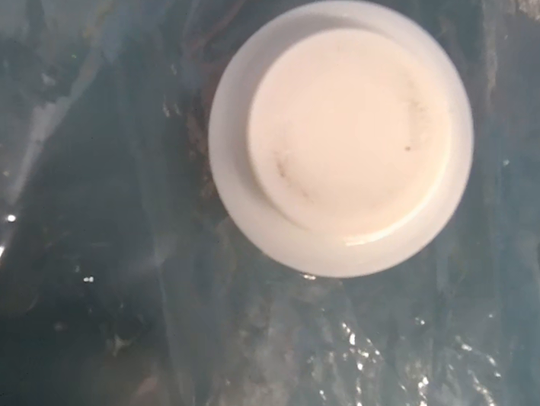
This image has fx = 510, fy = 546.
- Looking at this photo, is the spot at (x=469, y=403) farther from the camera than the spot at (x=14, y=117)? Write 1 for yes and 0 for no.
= 1
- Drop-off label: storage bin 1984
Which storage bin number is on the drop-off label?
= Bin 1984
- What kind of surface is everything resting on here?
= It's a shiny, wrinkled blue-green surface that looks like it's covered in plastic.
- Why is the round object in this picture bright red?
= It isn't red; the round object is white.
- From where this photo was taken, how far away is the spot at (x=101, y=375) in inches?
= 3.7
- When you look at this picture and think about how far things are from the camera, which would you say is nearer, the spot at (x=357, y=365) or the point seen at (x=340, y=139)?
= point seen at (x=340, y=139)
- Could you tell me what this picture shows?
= A round, white, dish-like object with a raised circular center and a few dark smudges sits on a glossy, crinkled blue-green surface.
